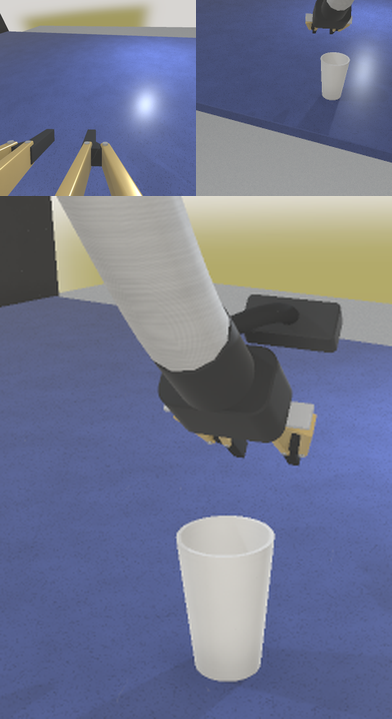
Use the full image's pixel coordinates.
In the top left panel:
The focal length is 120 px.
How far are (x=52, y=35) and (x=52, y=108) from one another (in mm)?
804

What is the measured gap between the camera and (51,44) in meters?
0.772

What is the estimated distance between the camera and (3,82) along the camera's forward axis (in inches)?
18.20

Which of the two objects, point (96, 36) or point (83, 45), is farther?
point (96, 36)

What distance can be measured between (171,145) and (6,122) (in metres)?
0.381

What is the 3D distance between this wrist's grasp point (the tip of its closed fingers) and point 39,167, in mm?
137

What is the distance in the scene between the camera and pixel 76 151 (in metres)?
0.243

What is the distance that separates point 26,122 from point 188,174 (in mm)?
347

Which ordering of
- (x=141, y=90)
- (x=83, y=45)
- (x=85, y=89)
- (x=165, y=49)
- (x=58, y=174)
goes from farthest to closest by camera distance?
(x=83, y=45) > (x=165, y=49) > (x=85, y=89) > (x=141, y=90) > (x=58, y=174)

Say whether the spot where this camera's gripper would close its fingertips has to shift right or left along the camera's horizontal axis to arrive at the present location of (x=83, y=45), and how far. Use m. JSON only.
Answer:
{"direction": "left", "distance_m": 0.054}

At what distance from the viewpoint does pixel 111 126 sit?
28.1cm

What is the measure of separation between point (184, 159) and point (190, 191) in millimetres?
49

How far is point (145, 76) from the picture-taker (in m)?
0.424

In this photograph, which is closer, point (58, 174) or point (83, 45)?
point (58, 174)

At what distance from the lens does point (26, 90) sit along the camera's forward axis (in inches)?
16.22

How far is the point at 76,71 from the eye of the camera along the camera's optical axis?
48.4 centimetres

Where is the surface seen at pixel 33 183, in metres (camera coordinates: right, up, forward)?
(-0.108, -0.144, 0.207)

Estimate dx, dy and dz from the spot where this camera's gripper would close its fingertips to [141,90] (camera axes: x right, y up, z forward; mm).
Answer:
(162, 67, 223)

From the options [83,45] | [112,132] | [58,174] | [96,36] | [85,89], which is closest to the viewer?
[58,174]

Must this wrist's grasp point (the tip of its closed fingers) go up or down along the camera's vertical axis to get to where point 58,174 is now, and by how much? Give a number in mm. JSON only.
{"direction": "down", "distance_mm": 89}

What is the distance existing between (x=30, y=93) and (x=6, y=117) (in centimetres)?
9.8

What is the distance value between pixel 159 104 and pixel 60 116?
0.848ft

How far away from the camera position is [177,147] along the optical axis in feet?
0.770

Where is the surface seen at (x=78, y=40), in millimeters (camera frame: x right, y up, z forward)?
(-123, 363, 785)

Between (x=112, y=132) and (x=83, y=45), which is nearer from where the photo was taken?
(x=112, y=132)

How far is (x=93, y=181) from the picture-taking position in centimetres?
20.4

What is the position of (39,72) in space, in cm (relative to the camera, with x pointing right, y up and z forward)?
(-23.6, 10.3, 50.2)
